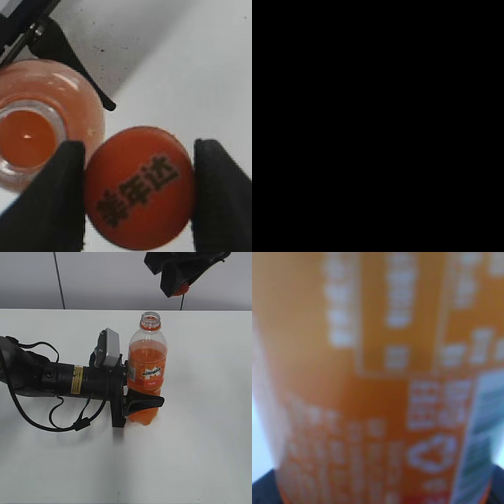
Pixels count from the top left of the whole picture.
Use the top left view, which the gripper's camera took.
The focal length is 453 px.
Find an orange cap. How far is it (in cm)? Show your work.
Location: (139, 186)
Edges: (138, 126), (138, 250)
Span in pixels = 250 - 126 = 124 px
Physical span ≈ 2.9 cm
Distance = focal length · physical span / span in pixels = 453 · 2.9 / 124 = 10.6 cm
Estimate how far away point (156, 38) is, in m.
0.391
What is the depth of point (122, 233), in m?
0.107
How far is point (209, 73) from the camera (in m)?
0.395
